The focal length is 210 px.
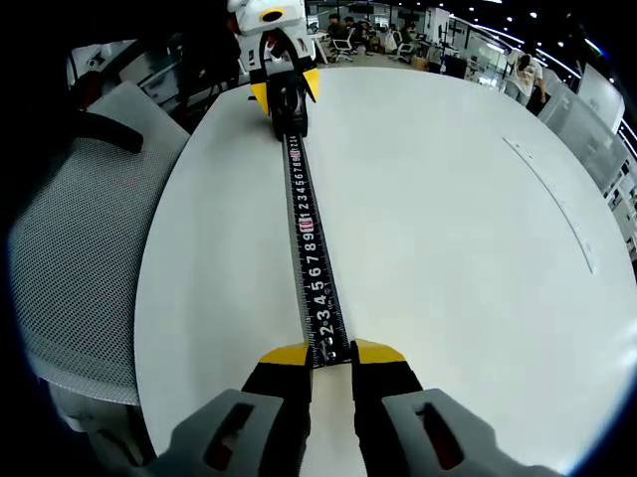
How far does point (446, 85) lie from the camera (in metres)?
0.408

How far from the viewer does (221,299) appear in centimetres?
14.9

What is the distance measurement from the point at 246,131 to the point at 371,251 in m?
0.267

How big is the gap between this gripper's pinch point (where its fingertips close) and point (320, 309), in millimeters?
23

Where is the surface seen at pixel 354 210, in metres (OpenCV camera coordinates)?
(0.025, -0.030, 0.183)

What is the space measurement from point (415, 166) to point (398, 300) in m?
0.154

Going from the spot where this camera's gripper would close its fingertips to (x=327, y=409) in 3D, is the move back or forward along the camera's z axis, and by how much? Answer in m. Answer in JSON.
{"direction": "back", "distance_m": 0.019}

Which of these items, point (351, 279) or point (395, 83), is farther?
point (395, 83)

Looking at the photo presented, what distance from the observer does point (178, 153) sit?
0.951ft

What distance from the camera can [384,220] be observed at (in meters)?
0.177

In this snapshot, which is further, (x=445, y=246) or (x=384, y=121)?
(x=384, y=121)

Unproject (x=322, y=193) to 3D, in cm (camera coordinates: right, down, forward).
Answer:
(-0.3, -4.9, 19.6)

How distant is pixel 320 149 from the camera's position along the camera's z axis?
9.15 inches

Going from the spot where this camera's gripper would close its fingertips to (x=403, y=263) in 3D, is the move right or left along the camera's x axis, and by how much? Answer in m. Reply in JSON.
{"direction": "right", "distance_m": 0.056}

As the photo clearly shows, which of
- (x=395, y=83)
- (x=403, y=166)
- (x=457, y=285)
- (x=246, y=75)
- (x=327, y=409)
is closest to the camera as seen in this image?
(x=327, y=409)

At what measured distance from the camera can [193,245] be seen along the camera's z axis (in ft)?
0.579

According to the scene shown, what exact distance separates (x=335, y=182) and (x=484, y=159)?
0.743 feet

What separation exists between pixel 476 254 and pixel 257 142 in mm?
291

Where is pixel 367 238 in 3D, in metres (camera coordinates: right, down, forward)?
(0.034, -0.005, 0.169)

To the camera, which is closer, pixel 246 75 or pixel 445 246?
pixel 445 246

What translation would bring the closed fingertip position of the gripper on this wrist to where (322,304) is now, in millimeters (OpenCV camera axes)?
(-6, -24, 4)

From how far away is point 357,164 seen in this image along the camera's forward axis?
0.704 feet

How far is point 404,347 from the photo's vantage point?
4.90 inches

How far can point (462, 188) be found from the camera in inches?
7.61

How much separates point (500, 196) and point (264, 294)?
0.277m

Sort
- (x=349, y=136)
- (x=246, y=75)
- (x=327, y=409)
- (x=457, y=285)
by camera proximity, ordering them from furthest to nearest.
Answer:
(x=246, y=75), (x=349, y=136), (x=457, y=285), (x=327, y=409)

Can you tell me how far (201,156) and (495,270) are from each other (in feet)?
1.281
